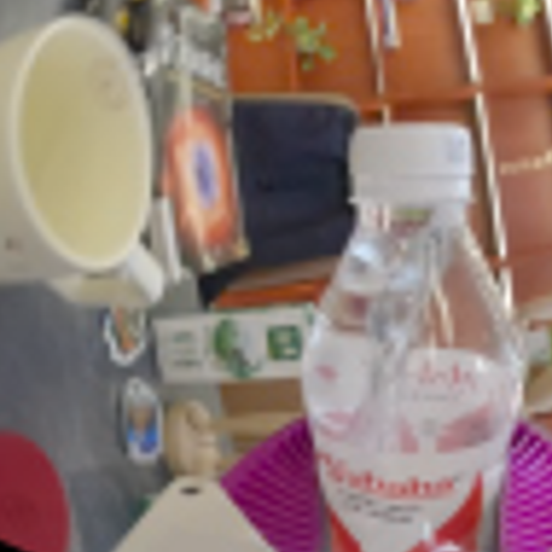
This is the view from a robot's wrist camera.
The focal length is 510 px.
* **sensor-to-cream mug at <8, 153> distance (inches):** 5
* **lens-to-point at <287, 66> distance (inches):** 88
* **straight-line distance the point at <8, 316> to the cream mug at <8, 153> (inches):** 6
* **the point at <217, 107> depth (inches):** 18
* **viewer distance to the point at <8, 8> (inches):** 9
* **lens-to-point at <485, 84> distance (inches):** 79
* **sensor-to-point at <415, 26> distance (inches):** 86
